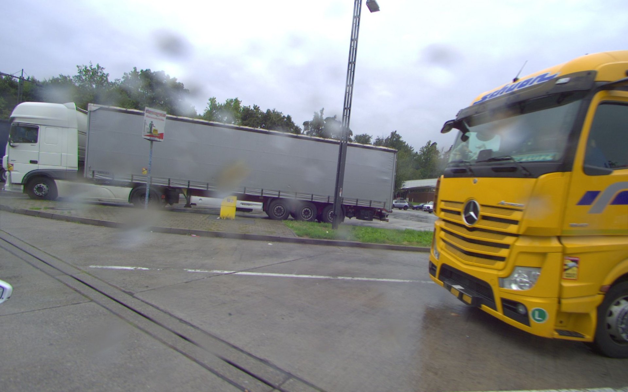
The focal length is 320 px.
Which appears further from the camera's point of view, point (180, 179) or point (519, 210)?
point (180, 179)

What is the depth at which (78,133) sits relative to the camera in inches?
510

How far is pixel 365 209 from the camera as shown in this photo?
16384 millimetres

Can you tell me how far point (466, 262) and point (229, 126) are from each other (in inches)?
1784

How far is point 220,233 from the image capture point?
908cm

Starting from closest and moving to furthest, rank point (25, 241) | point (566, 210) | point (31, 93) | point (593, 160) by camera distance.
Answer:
point (566, 210) < point (593, 160) < point (25, 241) < point (31, 93)

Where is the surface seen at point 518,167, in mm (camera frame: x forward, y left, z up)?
(3936, -2480, 443)

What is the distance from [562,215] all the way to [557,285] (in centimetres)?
74

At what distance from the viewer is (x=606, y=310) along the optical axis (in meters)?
3.70

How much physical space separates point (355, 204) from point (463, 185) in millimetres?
10681

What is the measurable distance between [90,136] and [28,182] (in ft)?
10.2

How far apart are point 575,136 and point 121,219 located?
10.6 metres

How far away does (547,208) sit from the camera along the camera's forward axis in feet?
11.7

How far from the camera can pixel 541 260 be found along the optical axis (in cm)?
366

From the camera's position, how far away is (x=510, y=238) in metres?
3.99

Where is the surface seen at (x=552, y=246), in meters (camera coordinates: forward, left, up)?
(3.56, -2.62, -0.44)

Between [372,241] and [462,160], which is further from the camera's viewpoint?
[372,241]

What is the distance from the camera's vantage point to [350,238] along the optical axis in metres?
10.2

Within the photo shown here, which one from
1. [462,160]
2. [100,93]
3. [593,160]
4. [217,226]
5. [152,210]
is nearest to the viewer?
[593,160]

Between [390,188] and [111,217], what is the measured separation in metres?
11.7

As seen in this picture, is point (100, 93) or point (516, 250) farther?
point (100, 93)

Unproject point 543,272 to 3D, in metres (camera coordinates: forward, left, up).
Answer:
(3.60, -2.54, -0.73)

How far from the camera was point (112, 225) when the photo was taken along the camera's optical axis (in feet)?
29.2
